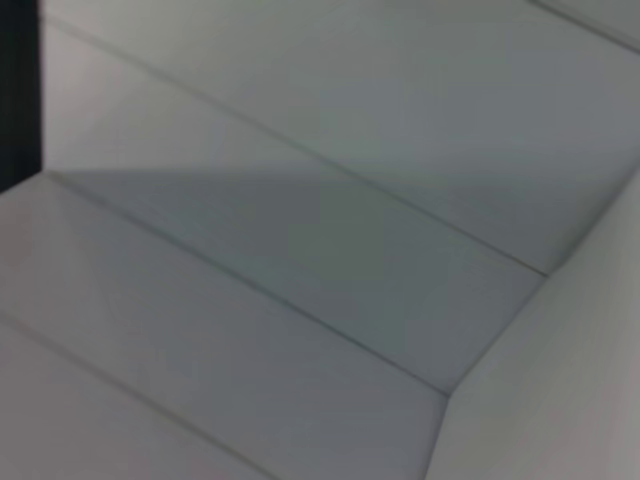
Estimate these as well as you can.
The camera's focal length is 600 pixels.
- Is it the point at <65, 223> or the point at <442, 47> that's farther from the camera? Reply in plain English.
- Farther: the point at <65, 223>
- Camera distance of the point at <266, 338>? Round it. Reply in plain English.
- 47 inches.
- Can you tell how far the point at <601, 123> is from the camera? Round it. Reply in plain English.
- The point at <601, 123> sits about 34 inches away.
